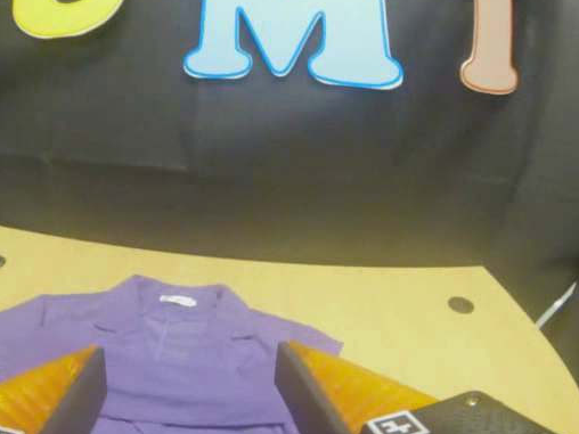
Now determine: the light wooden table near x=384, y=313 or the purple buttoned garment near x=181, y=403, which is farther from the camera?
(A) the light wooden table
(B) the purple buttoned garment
A
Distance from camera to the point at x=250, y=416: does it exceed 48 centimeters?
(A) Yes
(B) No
B
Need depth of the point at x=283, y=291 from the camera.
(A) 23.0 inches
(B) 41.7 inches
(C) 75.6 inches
A
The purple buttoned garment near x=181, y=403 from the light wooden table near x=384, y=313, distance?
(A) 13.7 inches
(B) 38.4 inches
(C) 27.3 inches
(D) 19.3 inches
A
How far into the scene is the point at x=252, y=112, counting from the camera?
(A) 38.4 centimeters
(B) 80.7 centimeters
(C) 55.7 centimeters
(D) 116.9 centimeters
C
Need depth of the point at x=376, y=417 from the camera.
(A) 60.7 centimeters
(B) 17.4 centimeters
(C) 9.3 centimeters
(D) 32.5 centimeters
C
